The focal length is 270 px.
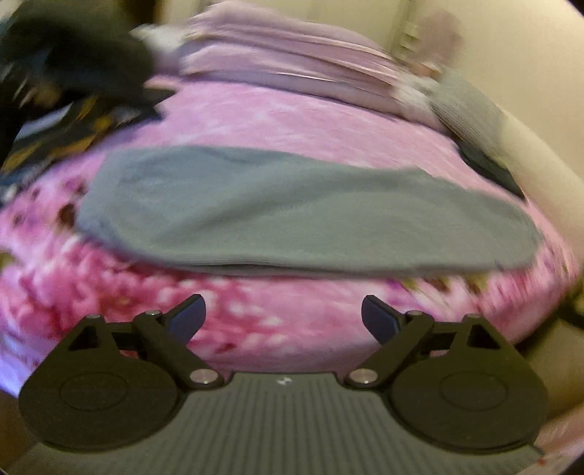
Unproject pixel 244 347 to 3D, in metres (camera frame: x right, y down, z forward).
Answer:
(-0.035, 0.093, 0.223)

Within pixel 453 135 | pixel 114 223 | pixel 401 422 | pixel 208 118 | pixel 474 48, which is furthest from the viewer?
pixel 474 48

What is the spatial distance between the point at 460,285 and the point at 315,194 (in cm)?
25.3

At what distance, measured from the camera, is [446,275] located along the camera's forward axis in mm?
344

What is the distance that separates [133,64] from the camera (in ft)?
1.05

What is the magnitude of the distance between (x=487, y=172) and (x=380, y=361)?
111.8cm

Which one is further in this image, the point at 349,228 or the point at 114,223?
the point at 349,228

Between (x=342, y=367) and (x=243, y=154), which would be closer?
(x=342, y=367)

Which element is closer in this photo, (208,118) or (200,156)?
(200,156)

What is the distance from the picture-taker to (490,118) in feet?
3.27

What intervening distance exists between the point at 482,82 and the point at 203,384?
229.7cm

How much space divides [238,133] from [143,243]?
0.34 metres

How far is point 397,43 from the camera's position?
2.08 meters

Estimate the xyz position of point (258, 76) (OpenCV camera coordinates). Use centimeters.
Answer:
(-8.2, -49.5, 74.4)

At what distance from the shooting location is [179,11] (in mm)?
1638

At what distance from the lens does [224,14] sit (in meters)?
0.61

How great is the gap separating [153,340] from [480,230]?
22.72 inches

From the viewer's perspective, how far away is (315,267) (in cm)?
28.7

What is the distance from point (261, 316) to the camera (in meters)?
0.24

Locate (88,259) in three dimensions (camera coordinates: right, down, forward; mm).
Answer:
(-200, 21, 230)

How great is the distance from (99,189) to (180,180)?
0.10m

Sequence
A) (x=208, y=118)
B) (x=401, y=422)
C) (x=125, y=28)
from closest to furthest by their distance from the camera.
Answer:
(x=401, y=422) < (x=125, y=28) < (x=208, y=118)

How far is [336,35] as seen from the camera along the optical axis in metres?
0.72
